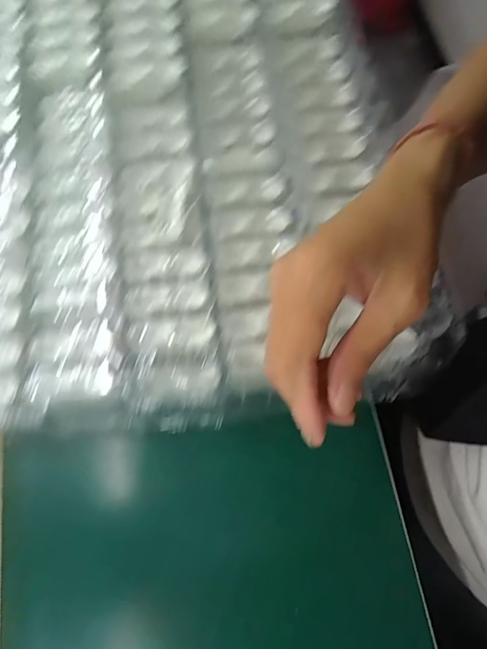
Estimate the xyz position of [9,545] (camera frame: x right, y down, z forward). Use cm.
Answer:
(-18.0, 17.1, 27.5)

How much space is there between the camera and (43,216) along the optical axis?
0.360 meters

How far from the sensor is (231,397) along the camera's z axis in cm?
30.5

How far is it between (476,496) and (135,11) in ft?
1.832

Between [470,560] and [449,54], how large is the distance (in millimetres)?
1970

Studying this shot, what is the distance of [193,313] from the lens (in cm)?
31.6

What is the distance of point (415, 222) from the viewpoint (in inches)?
7.55

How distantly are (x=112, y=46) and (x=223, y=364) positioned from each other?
33.6cm

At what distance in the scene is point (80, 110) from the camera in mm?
411

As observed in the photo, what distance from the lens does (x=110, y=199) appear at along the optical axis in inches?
14.22

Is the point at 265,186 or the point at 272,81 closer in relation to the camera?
the point at 265,186

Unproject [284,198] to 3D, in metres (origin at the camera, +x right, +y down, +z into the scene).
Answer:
(0.033, -0.100, 0.363)

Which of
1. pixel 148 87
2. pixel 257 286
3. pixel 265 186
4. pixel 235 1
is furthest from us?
pixel 235 1

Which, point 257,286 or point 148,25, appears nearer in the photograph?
point 257,286

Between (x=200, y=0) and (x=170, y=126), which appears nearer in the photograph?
(x=170, y=126)

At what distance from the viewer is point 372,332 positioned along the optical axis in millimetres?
187

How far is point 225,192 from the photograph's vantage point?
14.28 inches

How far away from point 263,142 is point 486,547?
39.8 cm

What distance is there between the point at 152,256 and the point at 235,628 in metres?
0.290

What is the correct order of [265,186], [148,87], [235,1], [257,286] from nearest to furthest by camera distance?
[257,286]
[265,186]
[148,87]
[235,1]

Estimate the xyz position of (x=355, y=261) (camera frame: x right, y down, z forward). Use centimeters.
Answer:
(4.7, -2.4, 18.1)

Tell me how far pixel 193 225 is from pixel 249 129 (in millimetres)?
126

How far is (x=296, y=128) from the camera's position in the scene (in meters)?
0.400
